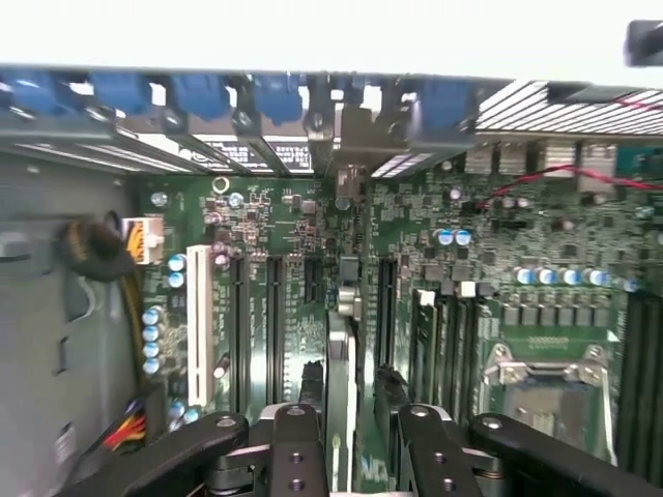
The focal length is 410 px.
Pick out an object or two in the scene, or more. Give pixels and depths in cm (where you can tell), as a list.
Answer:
- gpu (340, 384)
- motherboard (289, 239): 22.6 cm
- CPU socket (543, 384): 23.4 cm

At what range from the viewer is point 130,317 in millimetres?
222

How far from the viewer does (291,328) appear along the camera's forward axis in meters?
0.229

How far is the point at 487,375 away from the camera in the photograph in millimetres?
233

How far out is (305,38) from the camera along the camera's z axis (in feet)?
0.237

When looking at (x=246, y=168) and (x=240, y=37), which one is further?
(x=246, y=168)

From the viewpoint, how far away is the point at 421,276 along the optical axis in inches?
8.99

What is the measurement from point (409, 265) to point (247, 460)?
0.508 ft

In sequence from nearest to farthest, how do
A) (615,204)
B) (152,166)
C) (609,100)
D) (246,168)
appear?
(609,100) → (152,166) → (246,168) → (615,204)

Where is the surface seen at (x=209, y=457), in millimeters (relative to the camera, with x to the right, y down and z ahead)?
(-26, 45, 88)

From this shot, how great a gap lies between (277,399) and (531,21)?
0.699 ft

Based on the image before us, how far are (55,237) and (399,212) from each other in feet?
0.532

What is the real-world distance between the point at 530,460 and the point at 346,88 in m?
0.097

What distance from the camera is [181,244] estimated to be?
224 millimetres

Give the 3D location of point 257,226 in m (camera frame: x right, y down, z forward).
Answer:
(-0.040, -0.015, 0.225)

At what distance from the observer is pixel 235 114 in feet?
0.367

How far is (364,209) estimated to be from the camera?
222mm

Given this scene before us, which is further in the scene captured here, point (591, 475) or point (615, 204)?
point (615, 204)
